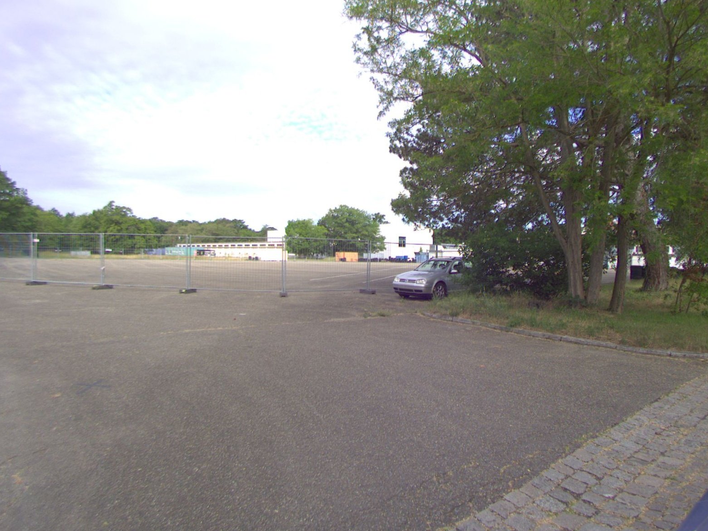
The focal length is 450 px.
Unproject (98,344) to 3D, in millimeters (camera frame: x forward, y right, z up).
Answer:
(7216, -4017, -1191)

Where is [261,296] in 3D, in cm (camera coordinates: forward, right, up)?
(1491, -304, -99)

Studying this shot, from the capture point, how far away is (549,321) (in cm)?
917

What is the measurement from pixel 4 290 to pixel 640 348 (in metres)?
18.7

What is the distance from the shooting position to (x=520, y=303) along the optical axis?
1157cm

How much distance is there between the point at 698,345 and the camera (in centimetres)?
771

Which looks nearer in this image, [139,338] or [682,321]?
[139,338]

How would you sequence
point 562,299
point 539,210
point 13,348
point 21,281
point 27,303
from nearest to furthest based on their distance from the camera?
point 13,348 < point 562,299 < point 27,303 < point 539,210 < point 21,281

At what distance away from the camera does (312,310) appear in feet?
39.3

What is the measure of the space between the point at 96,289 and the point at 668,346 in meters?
17.2

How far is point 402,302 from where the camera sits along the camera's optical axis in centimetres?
1436

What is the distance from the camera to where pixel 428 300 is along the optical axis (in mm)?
14910

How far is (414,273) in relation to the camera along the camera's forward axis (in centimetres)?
1539

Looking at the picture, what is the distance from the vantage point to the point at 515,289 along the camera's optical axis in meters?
12.6

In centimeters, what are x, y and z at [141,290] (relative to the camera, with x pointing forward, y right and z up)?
(1623, -755, -86)

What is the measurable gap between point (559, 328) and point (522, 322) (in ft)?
2.75

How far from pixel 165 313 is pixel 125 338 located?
10.4 ft

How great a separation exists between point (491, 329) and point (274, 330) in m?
4.51

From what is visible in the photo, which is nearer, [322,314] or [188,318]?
[188,318]

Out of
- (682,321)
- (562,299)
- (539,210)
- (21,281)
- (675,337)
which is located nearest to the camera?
(675,337)

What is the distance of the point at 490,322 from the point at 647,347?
3.09m

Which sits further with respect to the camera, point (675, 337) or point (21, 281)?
point (21, 281)

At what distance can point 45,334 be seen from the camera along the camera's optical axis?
8.03m
